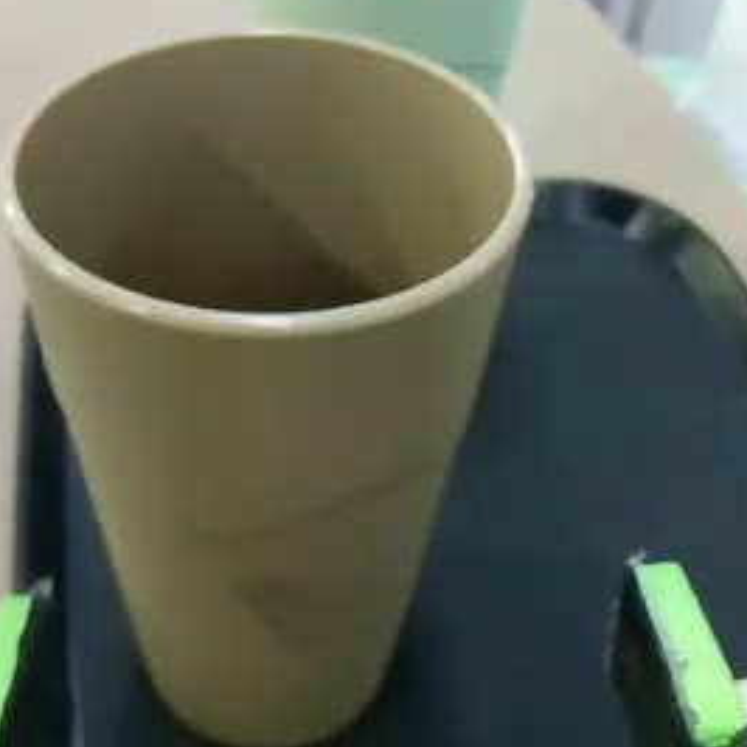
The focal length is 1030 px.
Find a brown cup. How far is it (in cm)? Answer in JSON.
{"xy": [265, 394], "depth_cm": 13.9}
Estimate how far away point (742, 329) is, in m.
0.35
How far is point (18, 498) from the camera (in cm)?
28.6
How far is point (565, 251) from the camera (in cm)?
39.4
